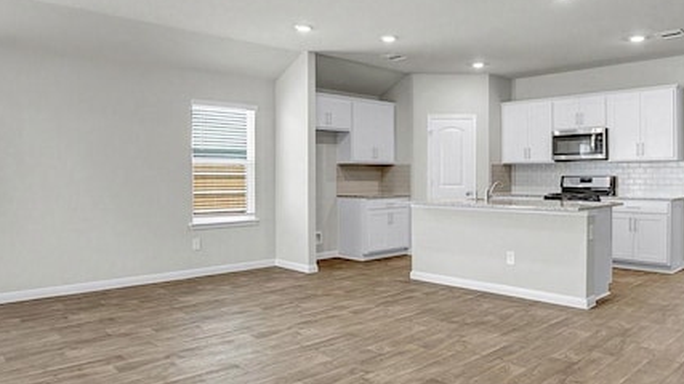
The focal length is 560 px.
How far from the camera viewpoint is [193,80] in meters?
6.36

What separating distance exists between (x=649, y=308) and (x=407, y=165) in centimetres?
391

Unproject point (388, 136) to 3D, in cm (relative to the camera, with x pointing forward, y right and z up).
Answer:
(809, 68, 81)

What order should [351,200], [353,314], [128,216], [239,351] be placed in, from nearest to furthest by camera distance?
[239,351] → [353,314] → [128,216] → [351,200]

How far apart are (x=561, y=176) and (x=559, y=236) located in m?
3.24

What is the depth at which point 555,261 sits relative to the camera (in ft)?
16.5

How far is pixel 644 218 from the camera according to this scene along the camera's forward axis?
6673 millimetres

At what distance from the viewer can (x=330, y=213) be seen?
7814mm

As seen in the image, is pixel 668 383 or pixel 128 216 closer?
pixel 668 383

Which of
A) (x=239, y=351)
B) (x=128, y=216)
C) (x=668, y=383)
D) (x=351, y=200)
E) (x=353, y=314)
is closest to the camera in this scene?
(x=668, y=383)

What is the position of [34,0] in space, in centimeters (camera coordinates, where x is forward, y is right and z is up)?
(450, -251, 156)

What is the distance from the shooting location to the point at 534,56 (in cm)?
679

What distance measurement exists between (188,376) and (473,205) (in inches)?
127

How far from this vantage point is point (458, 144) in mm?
7953

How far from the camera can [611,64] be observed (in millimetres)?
7188

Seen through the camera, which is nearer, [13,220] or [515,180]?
[13,220]

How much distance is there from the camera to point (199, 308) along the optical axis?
4.99m

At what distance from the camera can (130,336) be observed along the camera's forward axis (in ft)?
13.6

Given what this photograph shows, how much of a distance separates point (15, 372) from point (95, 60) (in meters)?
3.31

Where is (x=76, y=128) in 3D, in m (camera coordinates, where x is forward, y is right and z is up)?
(5.53, -2.64, 0.63)

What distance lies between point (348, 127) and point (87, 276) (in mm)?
3688

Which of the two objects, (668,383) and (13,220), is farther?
(13,220)

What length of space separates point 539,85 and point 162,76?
526 cm
